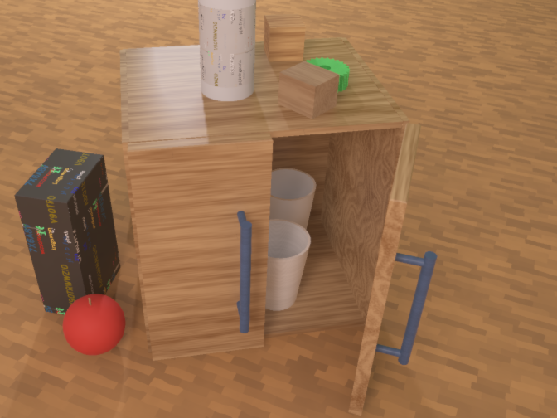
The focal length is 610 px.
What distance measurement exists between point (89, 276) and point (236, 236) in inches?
8.74

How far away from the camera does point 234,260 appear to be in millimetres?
639

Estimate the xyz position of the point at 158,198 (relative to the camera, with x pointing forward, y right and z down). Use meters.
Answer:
(0.571, -0.112, -0.010)

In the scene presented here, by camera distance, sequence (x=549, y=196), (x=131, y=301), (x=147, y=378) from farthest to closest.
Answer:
(x=549, y=196) > (x=131, y=301) > (x=147, y=378)

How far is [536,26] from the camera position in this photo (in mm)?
1622

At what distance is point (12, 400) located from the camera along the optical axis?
65.7 centimetres

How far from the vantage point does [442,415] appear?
0.674 meters

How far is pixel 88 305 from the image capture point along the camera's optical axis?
0.686m

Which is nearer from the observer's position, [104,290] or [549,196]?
[104,290]

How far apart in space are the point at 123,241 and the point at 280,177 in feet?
0.805

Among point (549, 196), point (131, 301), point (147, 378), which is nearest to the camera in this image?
point (147, 378)

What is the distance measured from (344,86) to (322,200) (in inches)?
11.24

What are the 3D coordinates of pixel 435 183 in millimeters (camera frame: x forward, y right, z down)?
(1028, 259, -42)

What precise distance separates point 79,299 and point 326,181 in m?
0.374

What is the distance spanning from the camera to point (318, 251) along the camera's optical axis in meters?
0.868

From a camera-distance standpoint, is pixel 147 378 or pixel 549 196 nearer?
pixel 147 378

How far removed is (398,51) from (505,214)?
0.621m

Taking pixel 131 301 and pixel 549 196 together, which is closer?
pixel 131 301

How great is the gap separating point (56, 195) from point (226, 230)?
0.642 ft

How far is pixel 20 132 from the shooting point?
1.102 metres

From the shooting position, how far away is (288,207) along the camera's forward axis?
2.580 ft

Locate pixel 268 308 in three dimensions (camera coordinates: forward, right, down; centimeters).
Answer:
(77.4, -1.3, 12.5)

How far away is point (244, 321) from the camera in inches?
25.44
